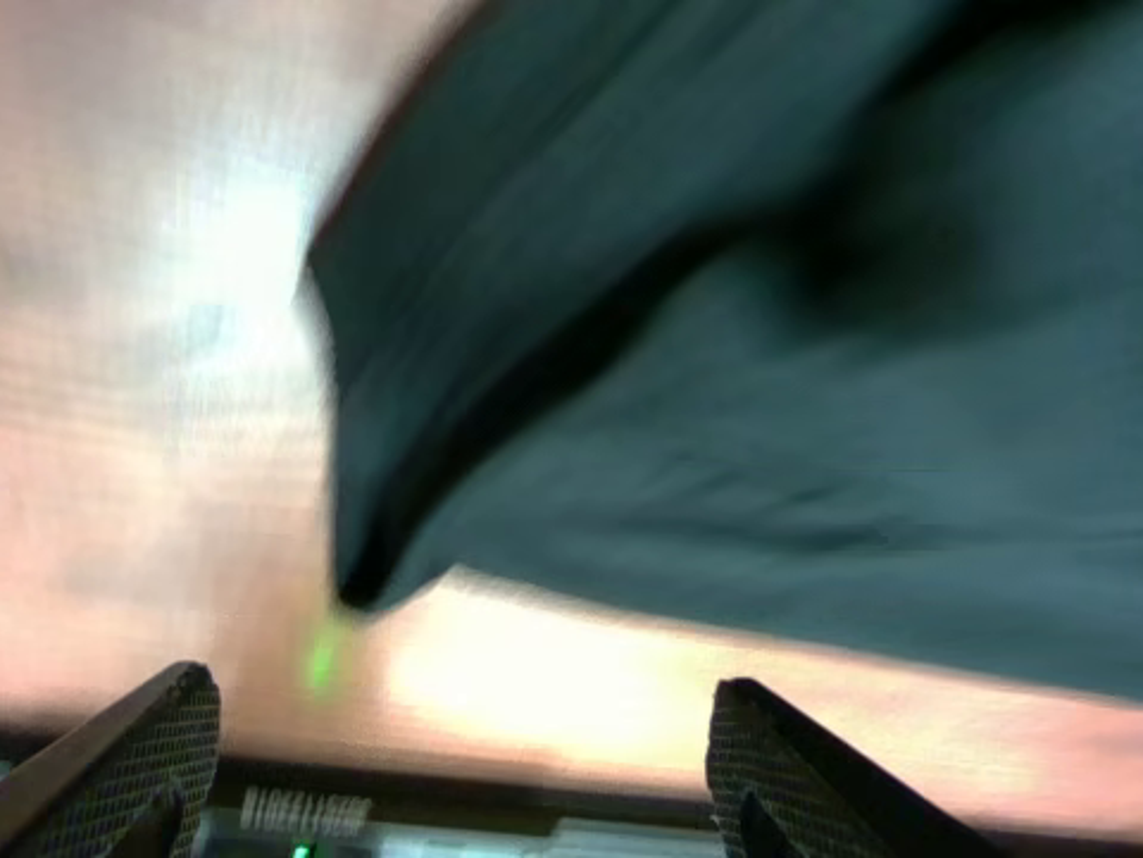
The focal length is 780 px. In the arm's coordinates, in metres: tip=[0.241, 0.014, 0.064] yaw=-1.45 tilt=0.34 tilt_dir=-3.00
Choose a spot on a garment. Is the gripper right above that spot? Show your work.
Garment: at (770, 258)
Where the gripper would land: (465, 324)
Gap right in the image ≈ 0.055 m
Gap up in the image ≈ 0.014 m
Image right, in the arm's axes = (cos(yaw), sin(yaw)) = (cos(-1.45), sin(-1.45)) = (0.121, -0.993)
Image up, in the arm's axes = (-sin(yaw), cos(yaw)) = (0.993, 0.121)
Move = gap right × image right + gap up × image up = 0.055 × (0.121, -0.993) + 0.014 × (0.993, 0.121) = (0.021, -0.053) m
Goal = tip + move = (0.241, 0.014) + (0.021, -0.053) = (0.262, -0.039) m
Length of the move = √(0.021² + (-0.053)²) = 0.057 m
Lined up (within 0.02 m)? 0.057 ≥ 0.02, so no
